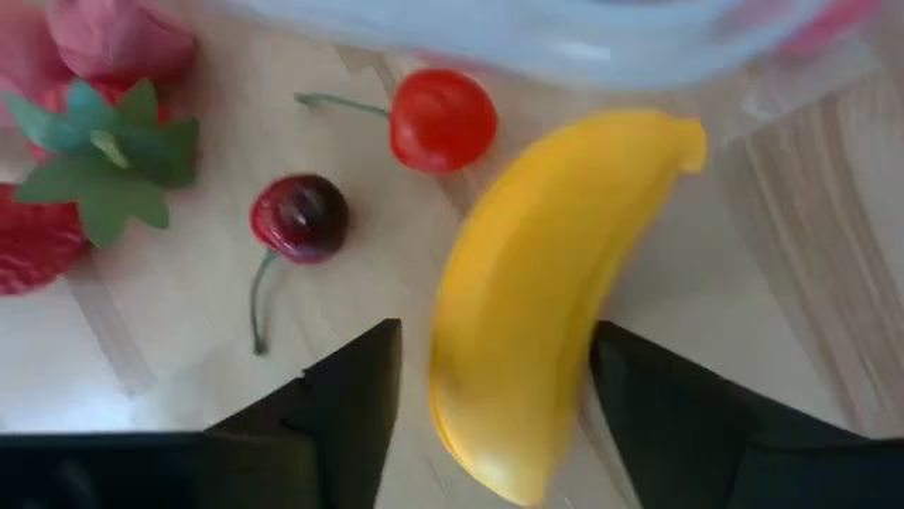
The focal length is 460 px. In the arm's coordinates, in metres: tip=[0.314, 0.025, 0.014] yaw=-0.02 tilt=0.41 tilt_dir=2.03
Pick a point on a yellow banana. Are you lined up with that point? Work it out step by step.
Yellow banana: pixel (544, 289)
Where the gripper would land: (498, 337)
Gap right in the picture ≈ 0.012 m
Gap up in the picture ≈ 0.012 m
Picture right, in the arm's axes = (cos(yaw), sin(yaw)) = (cos(-0.02), sin(-0.02)) = (1.000, -0.020)
Picture up, in the arm's axes = (-sin(yaw), cos(yaw)) = (0.020, 1.000)
Move = gap right × picture right + gap up × picture up = 0.012 × (1.000, -0.020) + 0.012 × (0.020, 1.000) = (0.012, 0.012) m
Target = tip + move = (0.314, 0.025) + (0.012, 0.012) = (0.326, 0.037) m
Length of the move = √(0.012² + 0.012²) = 0.017 m
Lined up (within 0.02 m)? 0.017 < 0.02, so yes
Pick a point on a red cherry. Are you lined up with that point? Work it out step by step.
Red cherry: pixel (442, 119)
Where the gripper would land: (498, 337)
Gap right in the picture ≈ -0.010 m
Gap up in the picture ≈ 0.050 m
Picture right, in the arm's axes = (cos(yaw), sin(yaw)) = (cos(-0.02), sin(-0.02)) = (1.000, -0.020)
Picture up, in the arm's axes = (-sin(yaw), cos(yaw)) = (0.020, 1.000)
Move = gap right × picture right + gap up × picture up = -0.010 × (1.000, -0.020) + 0.050 × (0.020, 1.000) = (-0.009, 0.050) m
Target = tip + move = (0.314, 0.025) + (-0.009, 0.050) = (0.305, 0.075) m
Length of the move = √((-0.009)² + 0.050²) = 0.051 m
Lined up (within 0.02 m)? 0.051 ≥ 0.02, so no
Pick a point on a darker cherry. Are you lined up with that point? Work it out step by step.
Darker cherry: pixel (300, 217)
Where the gripper would land: (498, 337)
Gap right in the picture ≈ -0.046 m
Gap up in the picture ≈ 0.029 m
Picture right, in the arm's axes = (cos(yaw), sin(yaw)) = (cos(-0.02), sin(-0.02)) = (1.000, -0.020)
Picture up, in the arm's axes = (-sin(yaw), cos(yaw)) = (0.020, 1.000)
Move = gap right × picture right + gap up × picture up = -0.046 × (1.000, -0.020) + 0.029 × (0.020, 1.000) = (-0.045, 0.030) m
Target = tip + move = (0.314, 0.025) + (-0.045, 0.030) = (0.269, 0.055) m
Length of the move = √((-0.045)² + 0.030²) = 0.054 m
Lined up (within 0.02 m)? 0.054 ≥ 0.02, so no
